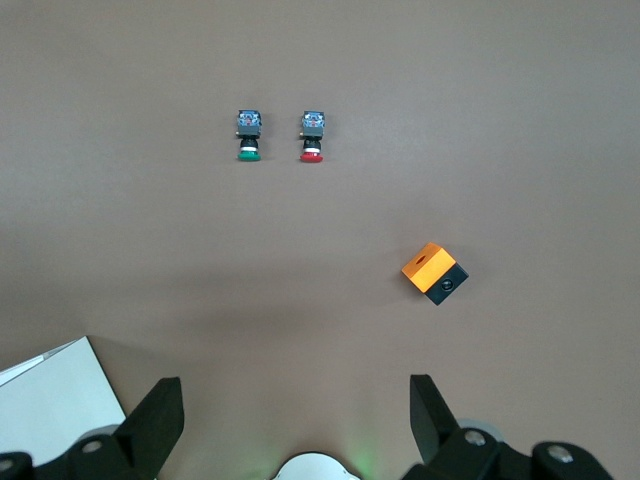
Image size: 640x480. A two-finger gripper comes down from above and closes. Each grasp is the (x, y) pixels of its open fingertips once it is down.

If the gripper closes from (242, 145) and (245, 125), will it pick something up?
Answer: No

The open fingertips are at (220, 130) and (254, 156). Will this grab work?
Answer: No

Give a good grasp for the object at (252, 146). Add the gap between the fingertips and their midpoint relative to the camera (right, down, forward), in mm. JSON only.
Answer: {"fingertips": [[234, 136], [267, 136]], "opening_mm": 55, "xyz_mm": [-121, -178, 655]}

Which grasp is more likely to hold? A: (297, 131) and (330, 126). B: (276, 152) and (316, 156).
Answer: A

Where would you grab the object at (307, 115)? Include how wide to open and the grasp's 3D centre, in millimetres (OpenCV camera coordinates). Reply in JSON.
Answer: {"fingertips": [[297, 137], [328, 138]], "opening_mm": 54, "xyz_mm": [-16, -175, 655]}

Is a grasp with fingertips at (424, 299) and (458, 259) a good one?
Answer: Yes

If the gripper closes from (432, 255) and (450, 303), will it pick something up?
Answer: No

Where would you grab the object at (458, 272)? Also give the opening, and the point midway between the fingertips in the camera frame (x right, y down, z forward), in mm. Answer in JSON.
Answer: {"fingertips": [[415, 292], [458, 259]], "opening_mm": 90, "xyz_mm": [191, 57, 644]}

